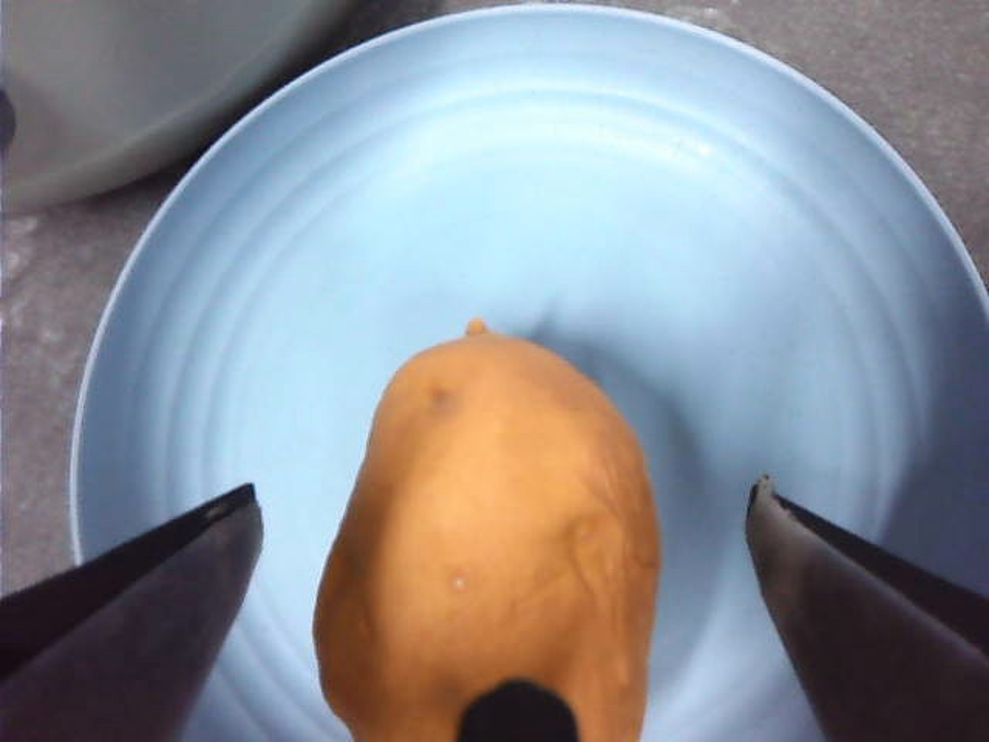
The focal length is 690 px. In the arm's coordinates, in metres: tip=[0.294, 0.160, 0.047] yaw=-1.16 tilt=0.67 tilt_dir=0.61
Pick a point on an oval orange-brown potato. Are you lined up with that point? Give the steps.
Oval orange-brown potato: pixel (495, 512)
Going straight down, the gripper lands at: (506, 503)
Error right in the image ≈ 0.002 m
Error up in the image ≈ -0.003 m
Image right, in the arm's axes = (cos(yaw), sin(yaw)) = (cos(-1.16), sin(-1.16)) = (0.399, -0.917)
Image up, in the arm's axes = (-sin(yaw), cos(yaw)) = (0.917, 0.399)
Move = error right · image right + error up · image up = 0.002 · (0.399, -0.917) + (-0.003) · (0.917, 0.399) = (-0.002, -0.003) m
New position = tip + move = (0.294, 0.160) + (-0.002, -0.003) = (0.292, 0.157) m
Length of the move = √((-0.002)² + (-0.003)²) = 0.004 m
Lined up (within 0.02 m)? 0.004 < 0.02, so yes
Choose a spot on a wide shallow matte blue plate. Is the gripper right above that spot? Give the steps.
Wide shallow matte blue plate: pixel (510, 186)
Going straight down, the gripper lands at: (506, 503)
Error right in the image ≈ -0.003 m
Error up in the image ≈ 0.085 m
Image right, in the arm's axes = (cos(yaw), sin(yaw)) = (cos(-1.16), sin(-1.16)) = (0.399, -0.917)
Image up, in the arm's axes = (-sin(yaw), cos(yaw)) = (0.917, 0.399)
Move = error right · image right + error up · image up = -0.003 · (0.399, -0.917) + 0.085 · (0.917, 0.399) = (0.077, 0.037) m
New position = tip + move = (0.294, 0.160) + (0.077, 0.037) = (0.371, 0.197) m
Length of the move = √(0.077² + 0.037²) = 0.085 m
Lined up (within 0.02 m)? 0.085 ≥ 0.02, so no
